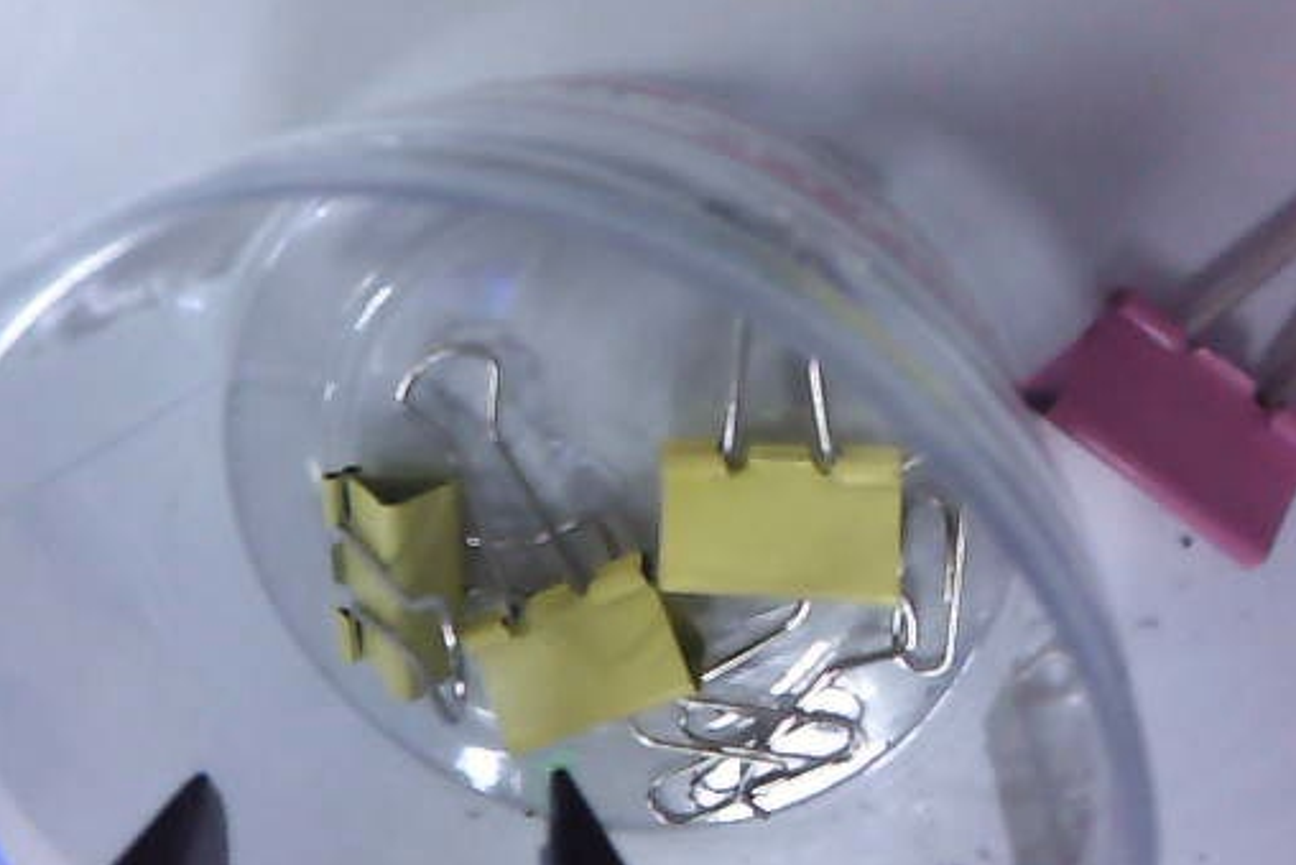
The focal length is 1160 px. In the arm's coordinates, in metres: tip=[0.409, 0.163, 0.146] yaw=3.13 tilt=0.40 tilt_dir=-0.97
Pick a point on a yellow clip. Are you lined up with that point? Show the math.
Yellow clip: at (595, 657)
Spot straight below the gripper: (538, 538)
Error right in the picture ≈ 0.009 m
Error up in the picture ≈ -0.011 m
Picture right, in the arm's axes = (cos(yaw), sin(yaw)) = (cos(3.13), sin(3.13)) = (-1.000, 0.012)
Picture up, in the arm's axes = (-sin(yaw), cos(yaw)) = (-0.012, -1.000)
Move = error right × picture right + error up × picture up = 0.009 × (-1.000, 0.012) + (-0.011) × (-0.012, -1.000) = (-0.009, 0.011) m
Target = tip + move = (0.409, 0.163) + (-0.009, 0.011) = (0.400, 0.174) m
Length of the move = √((-0.009)² + 0.011²) = 0.014 m
Lined up (within 0.02 m)? 0.014 < 0.02, so yes
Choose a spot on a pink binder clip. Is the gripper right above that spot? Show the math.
Pink binder clip: at (1202, 429)
Spot straight below the gripper: (538, 538)
Error right in the picture ≈ 0.070 m
Error up in the picture ≈ 0.024 m
Picture right, in the arm's axes = (cos(yaw), sin(yaw)) = (cos(3.13), sin(3.13)) = (-1.000, 0.012)
Picture up, in the arm's axes = (-sin(yaw), cos(yaw)) = (-0.012, -1.000)
Move = error right × picture right + error up × picture up = 0.070 × (-1.000, 0.012) + 0.024 × (-0.012, -1.000) = (-0.070, -0.023) m
Target = tip + move = (0.409, 0.163) + (-0.070, -0.023) = (0.339, 0.140) m
Length of the move = √((-0.070)² + (-0.023)²) = 0.074 m
Lined up (within 0.02 m)? 0.074 ≥ 0.02, so no
